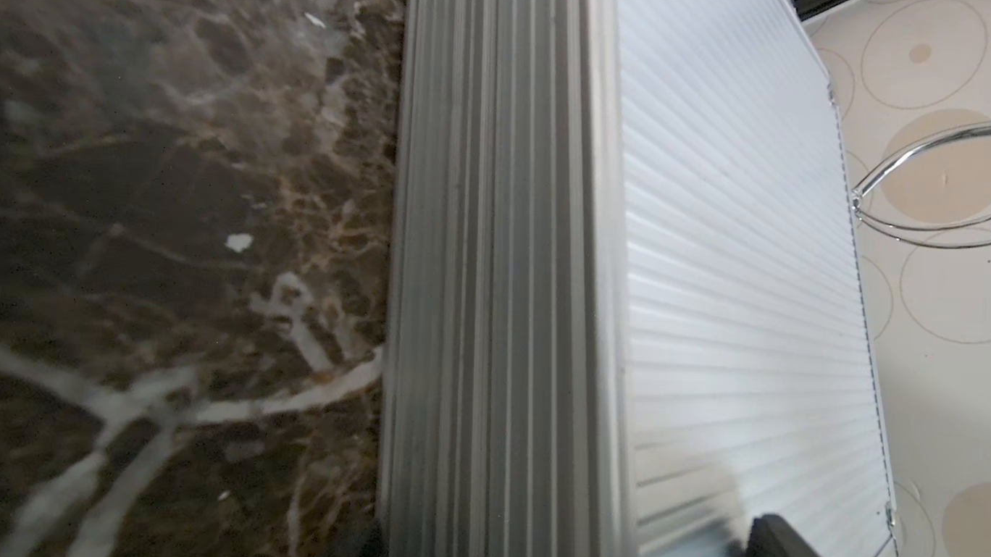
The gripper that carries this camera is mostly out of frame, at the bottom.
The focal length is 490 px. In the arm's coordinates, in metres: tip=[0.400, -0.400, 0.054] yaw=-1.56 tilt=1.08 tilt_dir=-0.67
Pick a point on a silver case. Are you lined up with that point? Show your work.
Silver case: pixel (721, 211)
Spot straight below the gripper: (561, 543)
Gap right in the picture ~ 0.025 m
Gap up in the picture ~ 0.066 m
Picture right, in the arm's axes = (cos(yaw), sin(yaw)) = (cos(-1.56), sin(-1.56)) = (0.011, -1.000)
Picture up, in the arm's axes = (-sin(yaw), cos(yaw)) = (1.000, 0.011)
Move = gap right * picture right + gap up * picture up = 0.025 * (0.011, -1.000) + 0.066 * (1.000, 0.011) = (0.066, -0.024) m
New position = tip + move = (0.400, -0.400) + (0.066, -0.024) = (0.466, -0.424) m
Distance to move = sqrt(0.066**2 + (-0.024)**2) = 0.070 m
Lined up (within 0.02 m)? 0.070 >= 0.02, so no
